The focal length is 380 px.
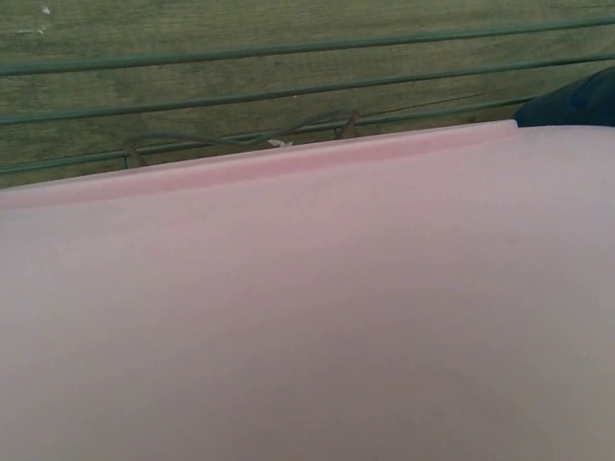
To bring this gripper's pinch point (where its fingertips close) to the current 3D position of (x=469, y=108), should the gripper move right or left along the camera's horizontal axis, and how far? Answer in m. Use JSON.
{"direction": "right", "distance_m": 0.099}

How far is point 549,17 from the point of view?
0.25 meters

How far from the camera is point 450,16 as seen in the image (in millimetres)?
233

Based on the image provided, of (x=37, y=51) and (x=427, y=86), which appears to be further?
(x=427, y=86)

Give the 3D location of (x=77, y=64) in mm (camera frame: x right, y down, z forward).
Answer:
(-120, -87, 191)

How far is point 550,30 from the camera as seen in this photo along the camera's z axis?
248 millimetres

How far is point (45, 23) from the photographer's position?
7.39 inches

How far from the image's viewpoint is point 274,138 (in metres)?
0.21

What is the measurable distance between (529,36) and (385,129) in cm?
12.2

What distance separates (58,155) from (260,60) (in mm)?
117

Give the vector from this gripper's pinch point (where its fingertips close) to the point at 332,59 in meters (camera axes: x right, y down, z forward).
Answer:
(0.012, -0.136, 0.123)

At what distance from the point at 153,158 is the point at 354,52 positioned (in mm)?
130

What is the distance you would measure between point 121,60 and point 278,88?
0.272ft

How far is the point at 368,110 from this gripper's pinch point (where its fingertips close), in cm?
17.0

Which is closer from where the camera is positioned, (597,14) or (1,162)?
(1,162)

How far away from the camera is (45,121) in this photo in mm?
188

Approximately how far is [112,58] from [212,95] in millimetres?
53

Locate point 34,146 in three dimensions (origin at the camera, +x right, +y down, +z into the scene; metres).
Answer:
(-0.139, -0.044, 0.187)

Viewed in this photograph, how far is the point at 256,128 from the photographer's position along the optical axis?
20.9 cm

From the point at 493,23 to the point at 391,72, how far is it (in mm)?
80

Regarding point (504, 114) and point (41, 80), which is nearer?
point (41, 80)

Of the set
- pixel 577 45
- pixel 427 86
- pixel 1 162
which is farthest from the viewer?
pixel 577 45

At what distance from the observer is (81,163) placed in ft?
0.63

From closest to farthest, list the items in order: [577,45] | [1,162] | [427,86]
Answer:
1. [1,162]
2. [427,86]
3. [577,45]

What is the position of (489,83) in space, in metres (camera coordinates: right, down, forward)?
(0.114, -0.097, 0.239)

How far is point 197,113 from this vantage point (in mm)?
203
